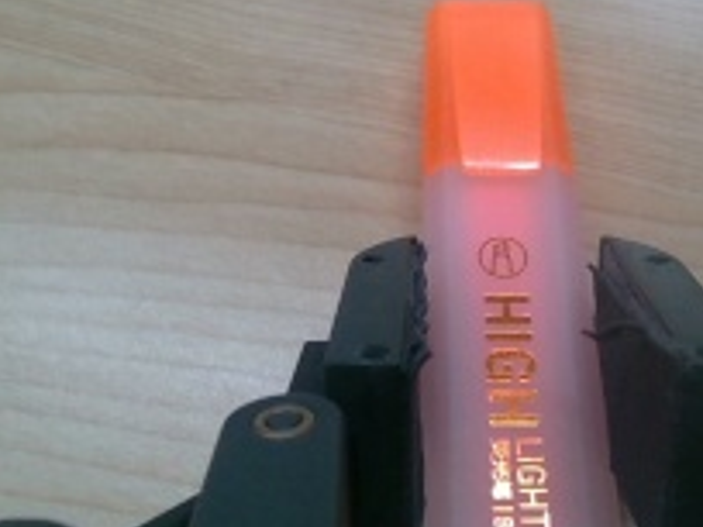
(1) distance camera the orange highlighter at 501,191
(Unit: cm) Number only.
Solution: 9.8
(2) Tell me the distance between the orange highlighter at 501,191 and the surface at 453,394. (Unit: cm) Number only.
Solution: 2.9
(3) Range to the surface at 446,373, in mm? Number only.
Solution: 87
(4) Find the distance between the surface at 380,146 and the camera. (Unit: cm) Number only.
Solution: 13.7
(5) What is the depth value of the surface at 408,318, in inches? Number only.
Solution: 3.2
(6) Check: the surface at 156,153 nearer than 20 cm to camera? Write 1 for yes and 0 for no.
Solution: 1
